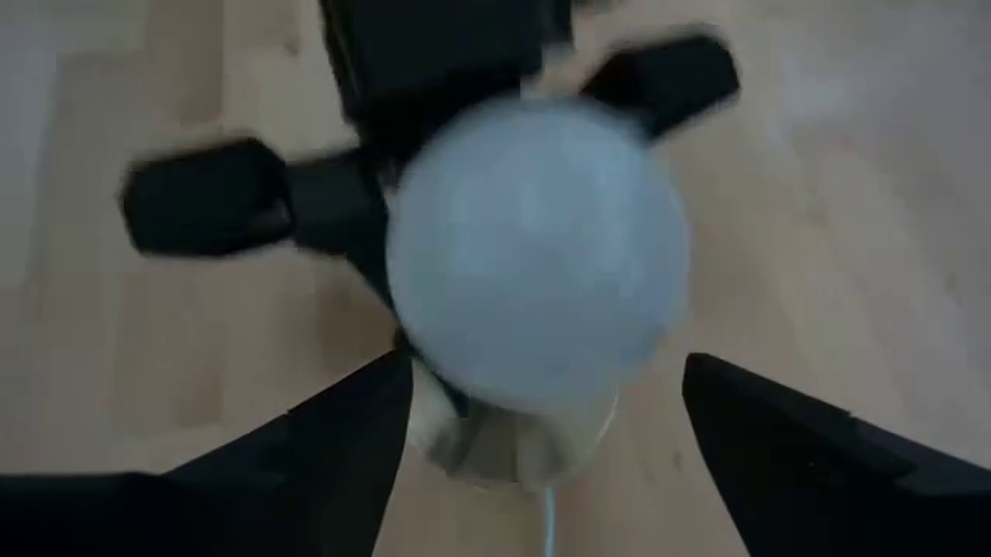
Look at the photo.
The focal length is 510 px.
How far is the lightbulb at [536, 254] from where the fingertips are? 3.2 cm
